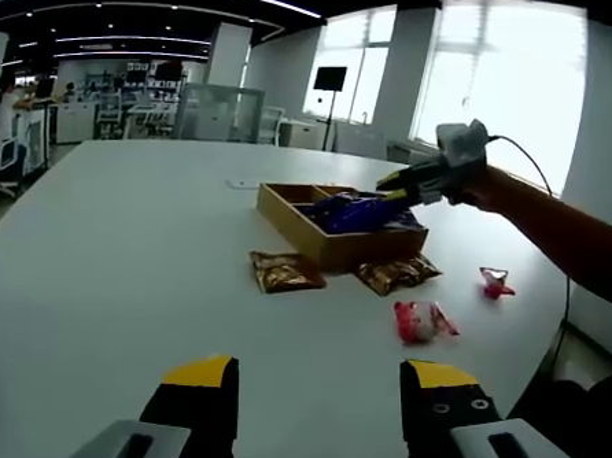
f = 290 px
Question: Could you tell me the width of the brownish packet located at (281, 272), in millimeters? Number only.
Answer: 73

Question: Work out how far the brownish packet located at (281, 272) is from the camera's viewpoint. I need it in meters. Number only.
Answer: 0.304

